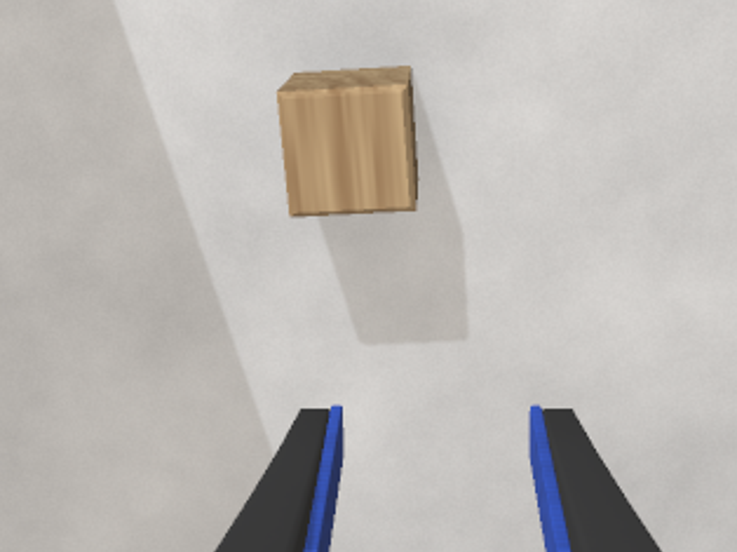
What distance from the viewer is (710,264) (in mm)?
239

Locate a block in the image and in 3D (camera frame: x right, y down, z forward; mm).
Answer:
(348, 142), at (-5, -31, 202)

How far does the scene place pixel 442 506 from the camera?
0.898 ft

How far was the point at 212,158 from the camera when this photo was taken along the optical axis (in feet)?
0.779

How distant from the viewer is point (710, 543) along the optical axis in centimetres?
27.2

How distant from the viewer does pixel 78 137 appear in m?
0.238
